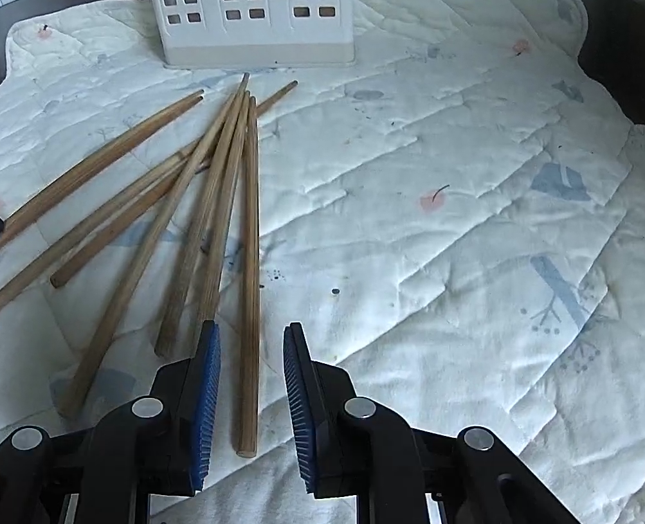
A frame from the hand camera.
Operator: Please report the distance between the lens and the spot at <348, 49>. Use metres. Return JSON.
Robot: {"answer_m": 0.321}
Operator: What depth would a depth sensor at the camera report for the spot at <233, 411>, in metres? Return JSON.
Robot: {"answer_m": 0.133}
Operator: Let me check the distance from the spot at <103, 239> to the spot at <348, 49>. Use metres. Return JSON.
Robot: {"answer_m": 0.266}
Operator: Let me know the depth of the spot at <506, 114>. Use metres. Return JSON.
Robot: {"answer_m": 0.275}
Operator: Next, the distance between the spot at <506, 114> and the spot at <181, 381>. Use metres. Return JSON.
Robot: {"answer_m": 0.297}
Operator: Is the spot at <53, 211> further back in the scene than the spot at <242, 463>? Return JSON.
Robot: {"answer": true}
